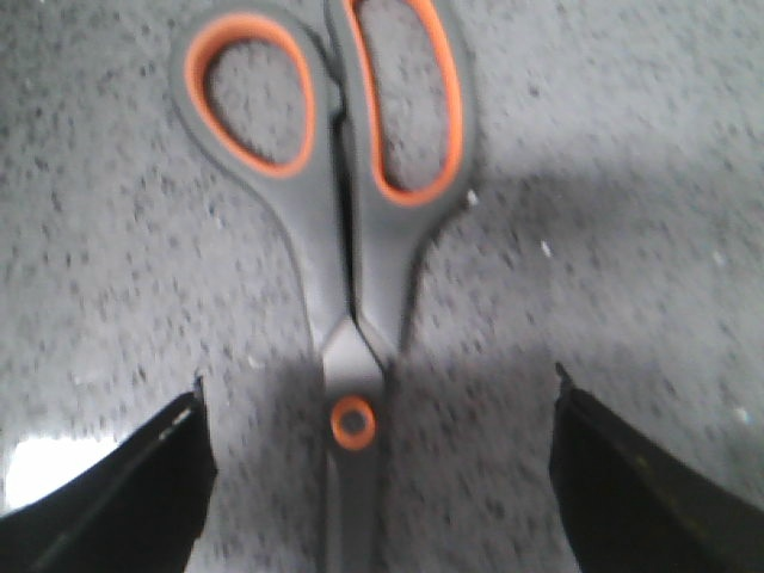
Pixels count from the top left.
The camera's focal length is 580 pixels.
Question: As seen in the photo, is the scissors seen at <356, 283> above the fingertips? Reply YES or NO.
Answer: YES.

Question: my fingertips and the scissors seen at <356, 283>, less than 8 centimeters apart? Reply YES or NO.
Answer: YES.

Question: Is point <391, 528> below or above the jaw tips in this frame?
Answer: Below.

